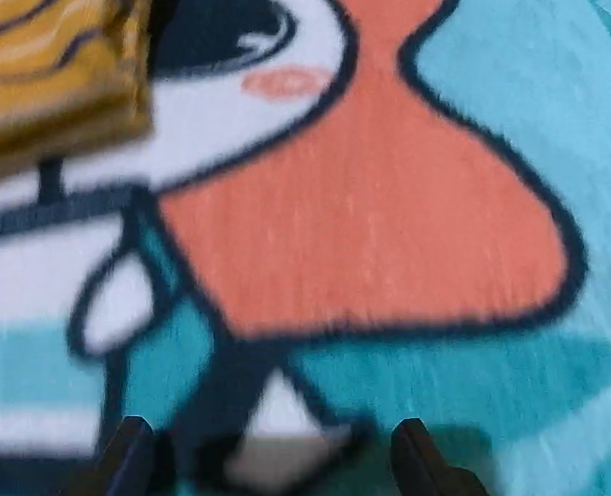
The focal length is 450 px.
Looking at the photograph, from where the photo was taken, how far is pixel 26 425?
123 mm

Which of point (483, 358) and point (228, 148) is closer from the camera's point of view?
point (483, 358)

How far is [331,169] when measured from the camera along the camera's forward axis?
0.168m

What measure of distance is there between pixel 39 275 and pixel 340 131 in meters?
0.129

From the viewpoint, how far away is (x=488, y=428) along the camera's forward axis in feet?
0.402

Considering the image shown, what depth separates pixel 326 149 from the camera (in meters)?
0.173

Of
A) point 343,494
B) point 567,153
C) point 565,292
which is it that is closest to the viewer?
point 343,494

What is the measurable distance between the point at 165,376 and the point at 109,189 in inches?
3.14

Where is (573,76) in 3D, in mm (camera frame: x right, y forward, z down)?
(140, 195, -94)

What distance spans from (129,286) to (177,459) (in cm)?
6.1

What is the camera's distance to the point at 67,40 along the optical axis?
0.144m

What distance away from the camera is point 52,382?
5.12 inches

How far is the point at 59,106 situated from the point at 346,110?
11.4cm

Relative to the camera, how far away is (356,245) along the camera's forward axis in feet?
0.500

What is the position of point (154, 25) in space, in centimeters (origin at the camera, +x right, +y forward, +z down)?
(-8.0, 21.9, -12.6)

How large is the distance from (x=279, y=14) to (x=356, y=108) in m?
0.083

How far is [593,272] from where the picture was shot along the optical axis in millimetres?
146

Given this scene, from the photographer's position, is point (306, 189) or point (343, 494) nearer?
point (343, 494)

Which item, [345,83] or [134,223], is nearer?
[134,223]

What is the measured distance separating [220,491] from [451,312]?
3.58 inches

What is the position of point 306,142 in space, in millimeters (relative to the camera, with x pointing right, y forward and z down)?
(1, 174, -42)

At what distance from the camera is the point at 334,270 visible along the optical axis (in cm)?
14.8

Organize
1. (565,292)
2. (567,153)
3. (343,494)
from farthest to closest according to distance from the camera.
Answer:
(567,153) → (565,292) → (343,494)
